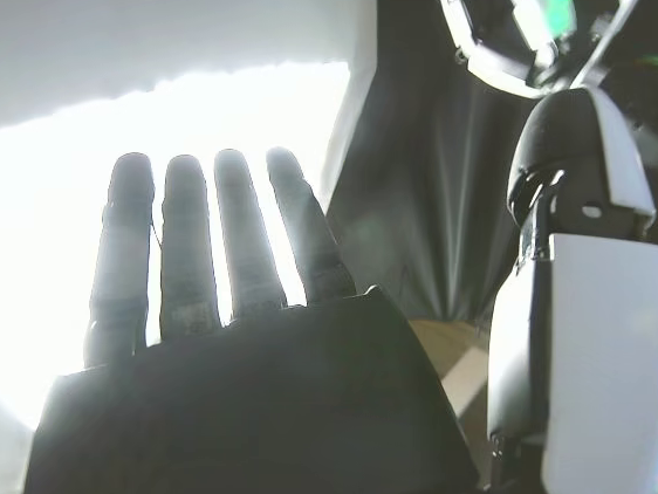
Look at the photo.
The surface at <187, 31> to the surface at <422, 185>, how far in m? Number only.
Answer: 0.553
Which one's further back, the surface at <259, 12> or the surface at <247, 134>?
Answer: surface at <247, 134>
Between the surface at <326, 125> and the surface at <330, 6>, what's the distance in m? Number only.
Answer: 0.154
